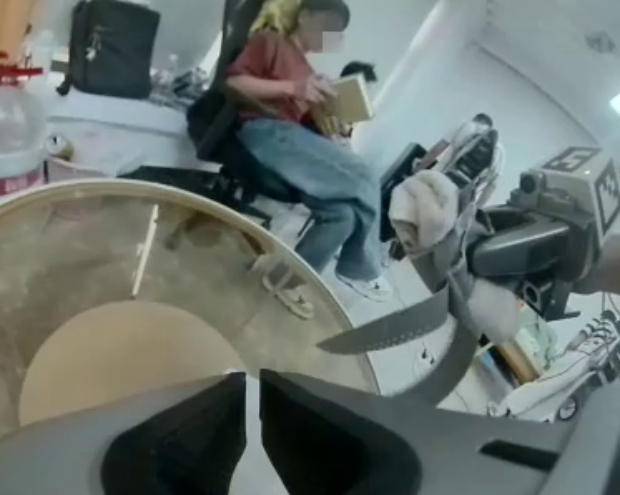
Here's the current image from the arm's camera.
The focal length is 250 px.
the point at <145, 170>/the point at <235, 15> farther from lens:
The point at <145, 170>
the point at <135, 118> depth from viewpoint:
91 centimeters
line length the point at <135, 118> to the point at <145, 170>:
28 centimeters
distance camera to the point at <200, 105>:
89 centimeters
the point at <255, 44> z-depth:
88 centimeters
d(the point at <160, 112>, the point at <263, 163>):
68 centimeters
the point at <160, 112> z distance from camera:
101 centimeters
